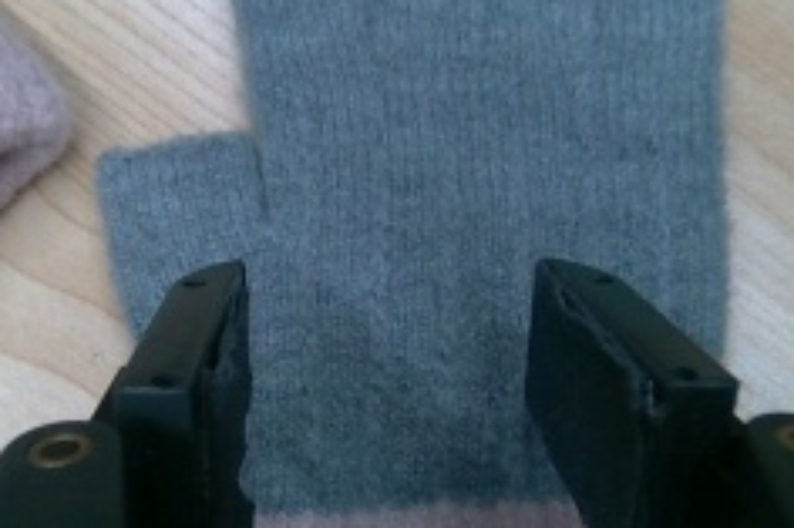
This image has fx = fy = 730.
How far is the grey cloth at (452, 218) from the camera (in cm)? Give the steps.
Physical size ≈ 11.2 cm
Edge pixels: (109, 223), (722, 215)
Size in pixels = √((722 - 109)² + (223 - 215)²) = 613 px
Distance from the camera = focal length × physical size / size in pixels = 730 × 11.2 / 613 = 13.3 cm
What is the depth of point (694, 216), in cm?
13.2
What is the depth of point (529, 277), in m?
0.130
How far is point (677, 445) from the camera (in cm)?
6.8
